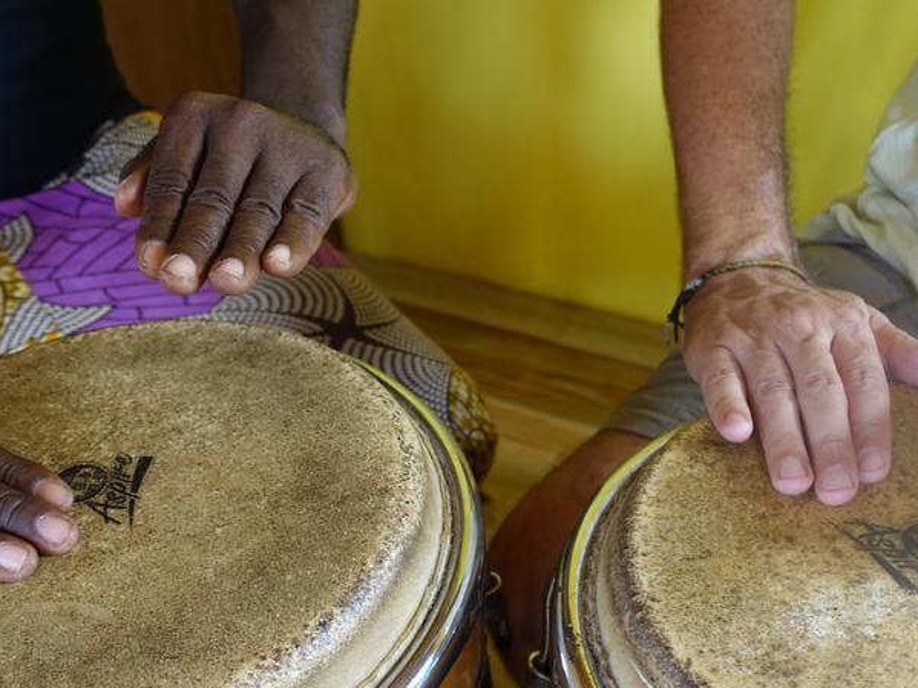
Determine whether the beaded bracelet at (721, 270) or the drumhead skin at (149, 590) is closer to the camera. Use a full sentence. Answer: In the depth comparison of the beaded bracelet at (721, 270) and the drumhead skin at (149, 590), the closer one is the drumhead skin.
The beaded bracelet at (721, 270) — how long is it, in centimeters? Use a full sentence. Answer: The span of the beaded bracelet at (721, 270) along its longest direction is 7.4 cm.
